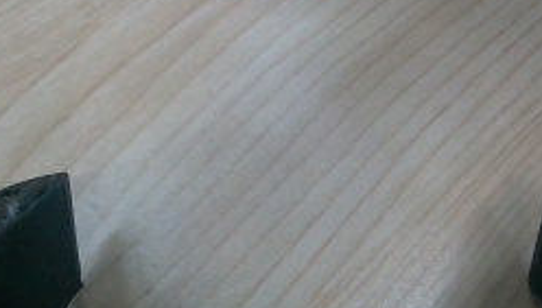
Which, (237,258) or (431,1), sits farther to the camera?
(431,1)

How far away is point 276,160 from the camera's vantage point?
4.30 inches

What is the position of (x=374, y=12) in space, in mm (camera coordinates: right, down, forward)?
(27, -37, 128)

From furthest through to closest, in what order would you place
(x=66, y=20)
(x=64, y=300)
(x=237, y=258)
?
(x=66, y=20)
(x=237, y=258)
(x=64, y=300)

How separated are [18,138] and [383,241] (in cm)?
8.8

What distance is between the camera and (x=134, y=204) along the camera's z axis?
0.343 feet

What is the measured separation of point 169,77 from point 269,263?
0.053 meters

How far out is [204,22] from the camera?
12.7 cm

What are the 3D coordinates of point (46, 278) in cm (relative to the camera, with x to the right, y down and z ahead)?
(-3.6, 2.0, 7.4)

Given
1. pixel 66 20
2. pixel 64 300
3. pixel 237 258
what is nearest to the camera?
pixel 64 300

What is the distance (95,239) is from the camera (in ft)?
0.331

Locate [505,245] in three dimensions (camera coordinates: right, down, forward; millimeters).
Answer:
(50, 20, 101)

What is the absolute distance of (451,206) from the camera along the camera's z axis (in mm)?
105

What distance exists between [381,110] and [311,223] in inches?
1.32

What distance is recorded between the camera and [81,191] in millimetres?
106

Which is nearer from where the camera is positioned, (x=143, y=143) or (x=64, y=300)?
(x=64, y=300)

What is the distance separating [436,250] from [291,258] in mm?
31

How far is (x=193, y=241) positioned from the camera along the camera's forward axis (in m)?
0.101

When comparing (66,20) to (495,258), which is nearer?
(495,258)

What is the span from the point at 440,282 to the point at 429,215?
15mm

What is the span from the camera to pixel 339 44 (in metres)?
0.123

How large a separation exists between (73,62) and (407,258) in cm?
9.4

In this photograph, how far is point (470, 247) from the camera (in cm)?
10.1
